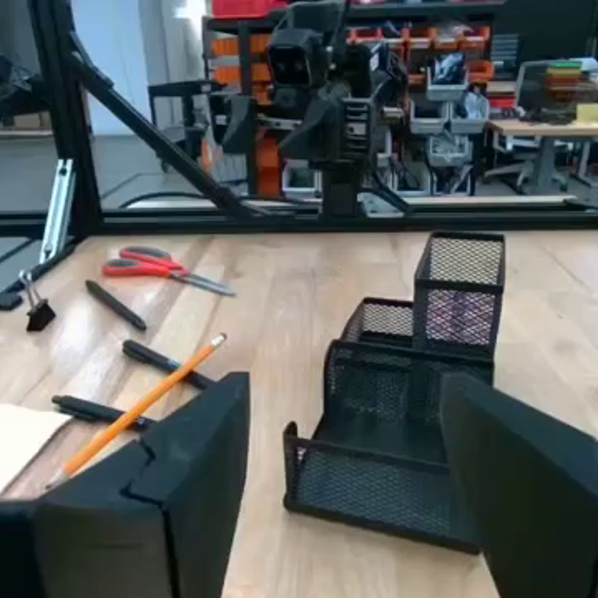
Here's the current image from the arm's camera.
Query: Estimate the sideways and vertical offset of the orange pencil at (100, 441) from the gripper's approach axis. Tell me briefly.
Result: Shift 13.1 centimetres to the left and 14.4 centimetres down.
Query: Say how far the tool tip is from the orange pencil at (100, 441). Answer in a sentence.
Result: From the end effector fingertips to the orange pencil at (100, 441) it is 26.9 centimetres.
